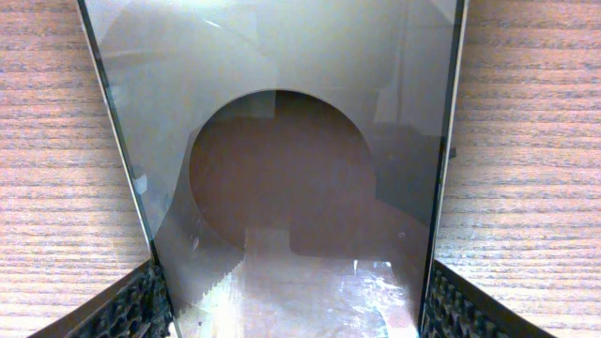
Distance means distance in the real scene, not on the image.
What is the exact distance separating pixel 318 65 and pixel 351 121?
0.015 m

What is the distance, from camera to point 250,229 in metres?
0.085

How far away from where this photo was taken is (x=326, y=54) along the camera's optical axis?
69 mm

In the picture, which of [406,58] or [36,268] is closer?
[406,58]

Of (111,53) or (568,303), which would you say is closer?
(111,53)

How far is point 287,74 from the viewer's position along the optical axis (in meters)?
0.071

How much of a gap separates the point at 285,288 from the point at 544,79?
88 millimetres

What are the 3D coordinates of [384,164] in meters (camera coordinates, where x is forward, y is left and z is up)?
(0.078, -0.021, 0.001)

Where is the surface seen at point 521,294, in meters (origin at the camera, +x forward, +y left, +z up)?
(0.099, -0.072, -0.041)

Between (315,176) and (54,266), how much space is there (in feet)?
0.294

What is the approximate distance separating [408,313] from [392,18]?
0.081m

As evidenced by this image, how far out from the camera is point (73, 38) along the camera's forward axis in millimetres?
71

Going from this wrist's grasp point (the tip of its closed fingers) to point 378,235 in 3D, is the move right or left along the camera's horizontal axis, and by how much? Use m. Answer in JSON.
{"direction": "right", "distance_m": 0.022}

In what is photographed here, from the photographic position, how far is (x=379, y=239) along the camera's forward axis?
0.085m

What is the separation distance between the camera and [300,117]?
0.243 ft

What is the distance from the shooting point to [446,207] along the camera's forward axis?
87 mm

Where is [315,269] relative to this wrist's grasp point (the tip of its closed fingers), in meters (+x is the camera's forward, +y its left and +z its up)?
(-0.007, -0.004, 0.004)

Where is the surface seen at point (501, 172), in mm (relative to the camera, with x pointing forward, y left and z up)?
(82, -54, -1)

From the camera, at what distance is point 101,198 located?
0.287 ft

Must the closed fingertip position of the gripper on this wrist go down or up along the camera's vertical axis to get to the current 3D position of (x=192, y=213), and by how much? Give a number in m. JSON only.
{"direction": "up", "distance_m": 0.022}

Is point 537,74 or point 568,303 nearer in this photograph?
point 537,74

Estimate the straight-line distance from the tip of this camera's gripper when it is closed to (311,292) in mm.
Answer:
6

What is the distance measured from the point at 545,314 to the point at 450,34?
99mm

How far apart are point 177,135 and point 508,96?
8.3 cm

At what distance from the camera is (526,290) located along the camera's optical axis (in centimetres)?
9.8
